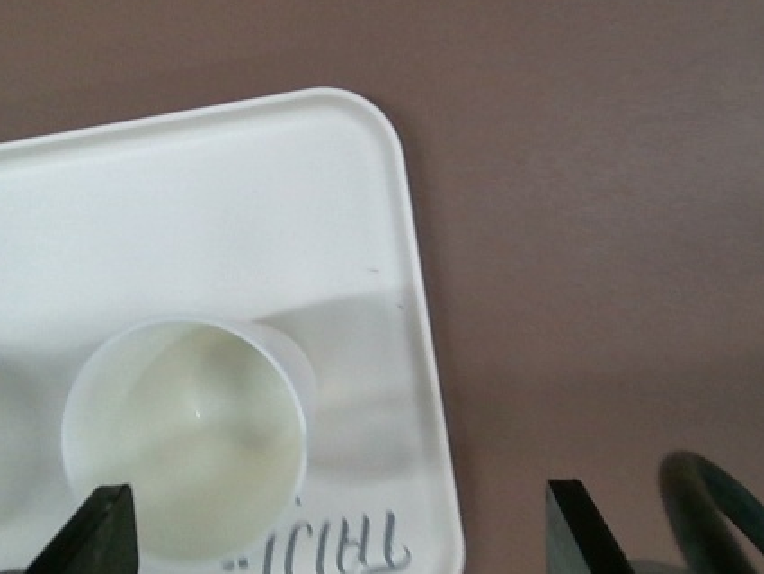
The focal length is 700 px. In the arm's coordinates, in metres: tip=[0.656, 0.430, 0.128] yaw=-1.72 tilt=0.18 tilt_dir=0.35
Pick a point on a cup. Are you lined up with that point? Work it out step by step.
Cup: at (187, 407)
Going straight down, the gripper lands at: (383, 396)
Error right in the image ≈ -0.081 m
Error up in the image ≈ -0.004 m
Image right, in the arm's axes = (cos(yaw), sin(yaw)) = (cos(-1.72), sin(-1.72)) = (-0.149, -0.989)
Image up, in the arm's axes = (-sin(yaw), cos(yaw)) = (0.989, -0.149)
Move = error right · image right + error up · image up = -0.081 · (-0.149, -0.989) + (-0.004) · (0.989, -0.149) = (0.008, 0.081) m
New position = tip + move = (0.656, 0.430) + (0.008, 0.081) = (0.664, 0.511) m
Length of the move = √(0.008² + 0.081²) = 0.081 m
Lined up (within 0.02 m)? 0.081 ≥ 0.02, so no
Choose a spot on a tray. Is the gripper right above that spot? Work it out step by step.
Tray: at (263, 209)
Going straight down, the gripper lands at: (383, 396)
Error right in the image ≈ -0.050 m
Error up in the image ≈ 0.078 m
Image right, in the arm's axes = (cos(yaw), sin(yaw)) = (cos(-1.72), sin(-1.72)) = (-0.149, -0.989)
Image up, in the arm's axes = (-sin(yaw), cos(yaw)) = (0.989, -0.149)
Move = error right · image right + error up · image up = -0.050 · (-0.149, -0.989) + 0.078 · (0.989, -0.149) = (0.085, 0.038) m
New position = tip + move = (0.656, 0.430) + (0.085, 0.038) = (0.741, 0.468) m
Length of the move = √(0.085² + 0.038²) = 0.093 m
Lined up (within 0.02 m)? 0.093 ≥ 0.02, so no
